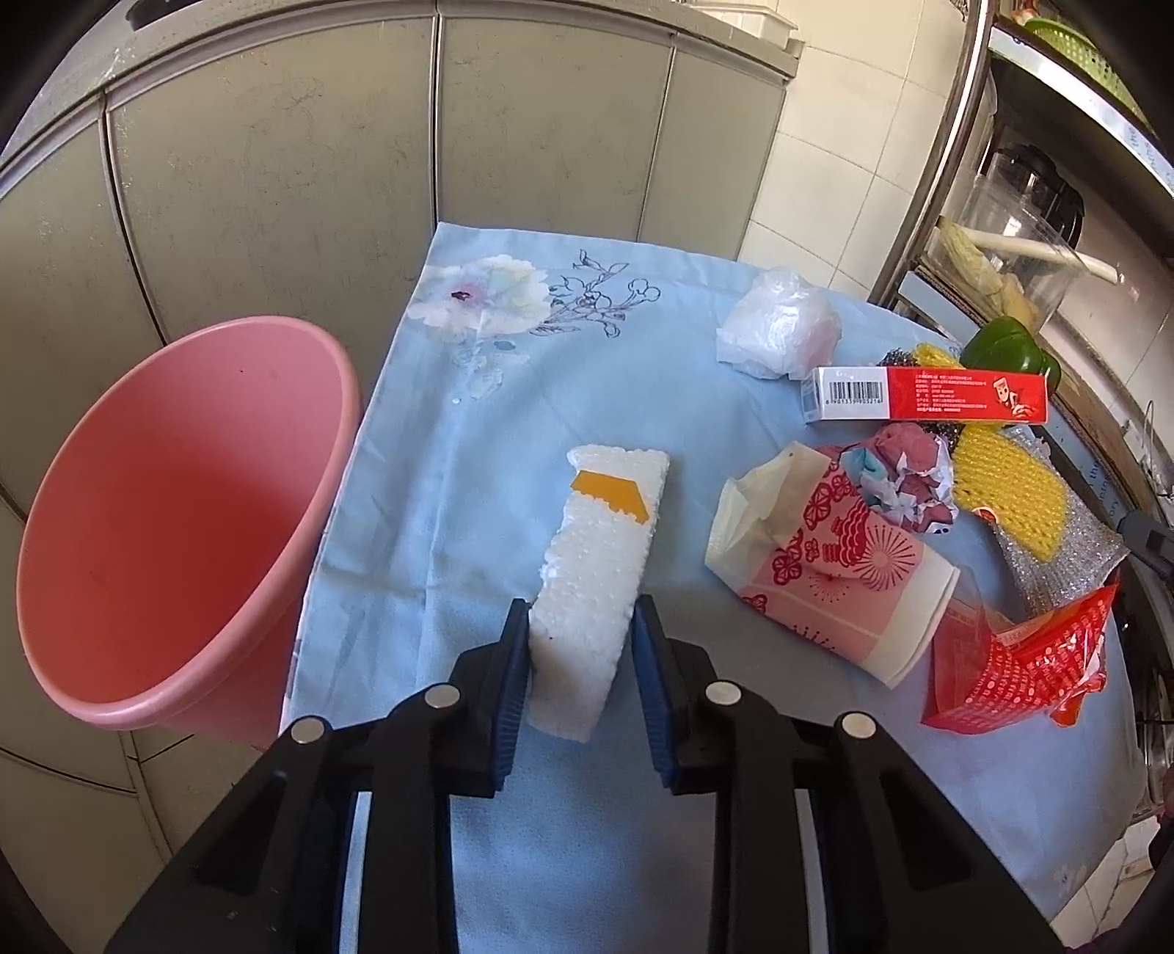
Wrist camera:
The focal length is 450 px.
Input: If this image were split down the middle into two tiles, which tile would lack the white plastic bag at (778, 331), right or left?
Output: Left
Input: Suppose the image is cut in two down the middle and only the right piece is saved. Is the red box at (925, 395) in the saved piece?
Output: Yes
